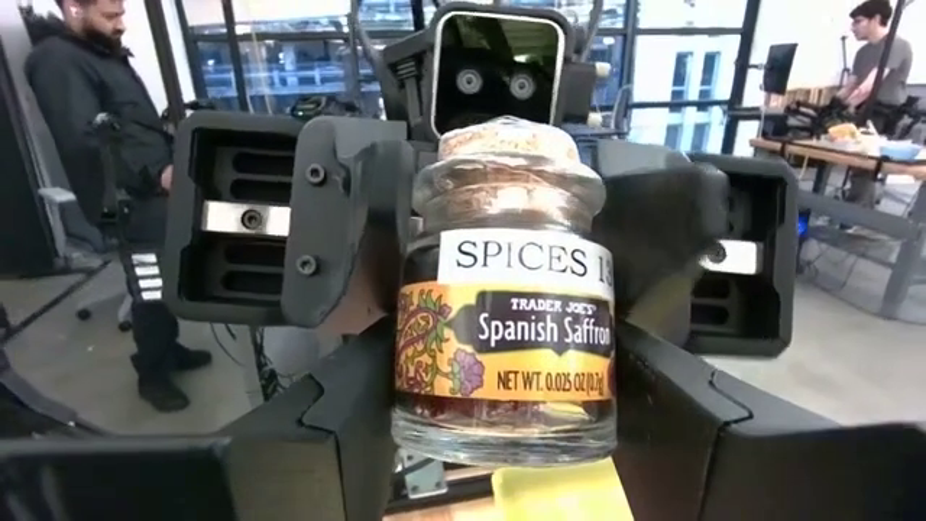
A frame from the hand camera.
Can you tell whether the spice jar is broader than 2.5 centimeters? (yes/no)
yes
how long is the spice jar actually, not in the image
about 6.0 centimeters
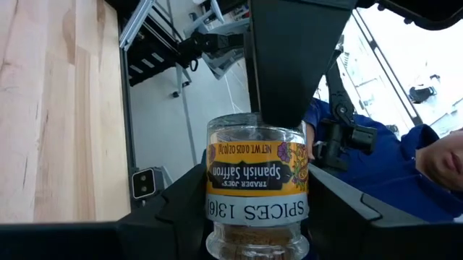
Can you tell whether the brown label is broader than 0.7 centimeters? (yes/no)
yes
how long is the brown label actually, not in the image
about 3.6 centimeters
